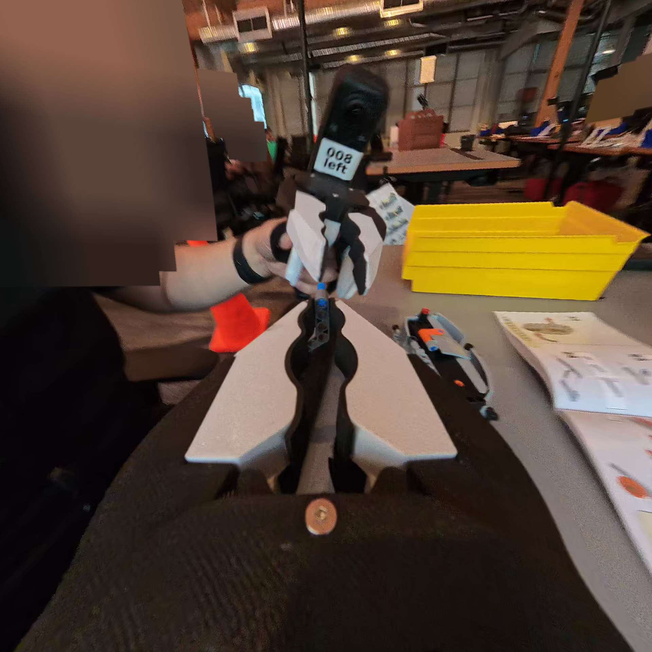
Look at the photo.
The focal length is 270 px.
Estimate depth: the spot at (304, 153). (Unit: centimetres) Digits only. 406.7
how much deeper in the frame is the spot at (651, 200) than the spot at (472, 294)
(Unit: centimetres) Digits only. 179.4
In the actual world, the spot at (472, 294) is how far from the spot at (460, 348) in centimetres? Digits only. 24.3
